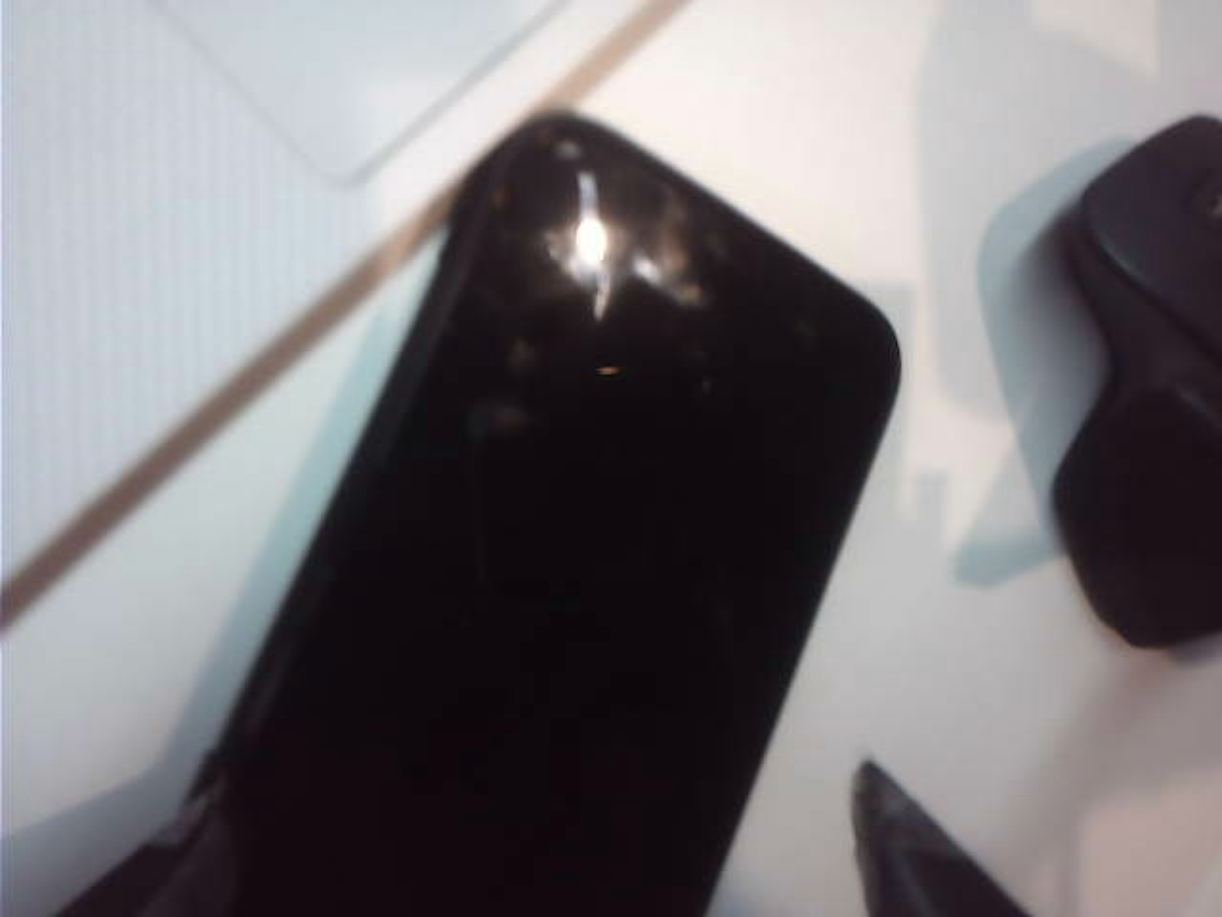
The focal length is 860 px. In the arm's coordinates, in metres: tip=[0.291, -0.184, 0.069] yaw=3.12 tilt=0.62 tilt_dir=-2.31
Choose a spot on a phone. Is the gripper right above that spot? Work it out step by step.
Phone: pixel (575, 575)
Where the gripper would land: (464, 712)
Offset right in the image: about 0.017 m
Offset up in the image: about 0.018 m
Image right, in the arm's axes = (cos(yaw), sin(yaw)) = (cos(3.12), sin(3.12)) = (-1.000, 0.022)
Image up, in the arm's axes = (-sin(yaw), cos(yaw)) = (-0.022, -1.000)
Move = offset right * image right + offset up * image up = 0.017 * (-1.000, 0.022) + 0.018 * (-0.022, -1.000) = (-0.017, -0.018) m
Target = tip + move = (0.291, -0.184) + (-0.017, -0.018) = (0.274, -0.202) m
Distance to move = sqrt((-0.017)^2 + (-0.018)^2) = 0.025 m
Lined up (within 0.02 m)? 0.025 >= 0.02, so no
